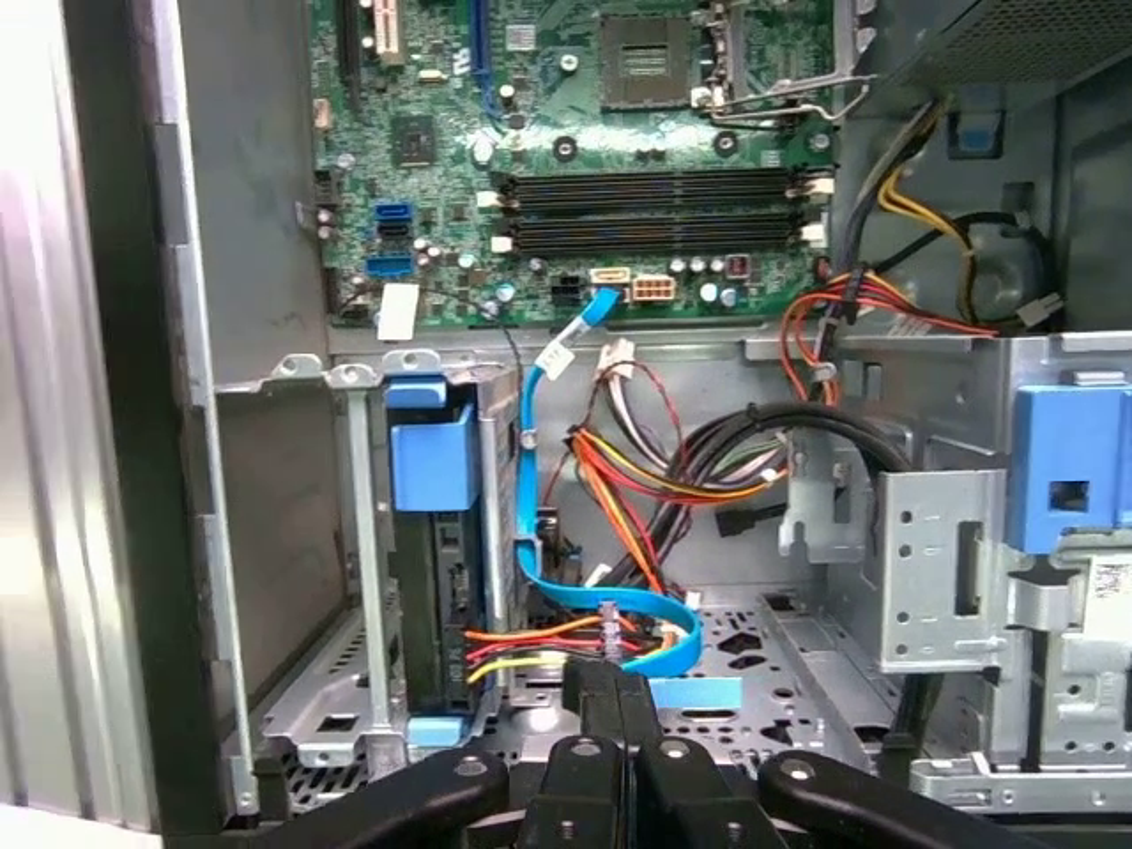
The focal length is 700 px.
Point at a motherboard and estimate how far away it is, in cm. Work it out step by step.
Position in the image: (524, 154)
Endpoints: (317, 164), (832, 164)
Size in the image = 832 - 317 = 515 px
Actual size ≈ 24.3 cm
Depth = focal length × actual size / size in the image = 700 × 24.3 / 515 = 33.0 cm
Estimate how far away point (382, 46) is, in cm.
31.1
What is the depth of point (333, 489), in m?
0.36
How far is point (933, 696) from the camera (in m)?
0.22
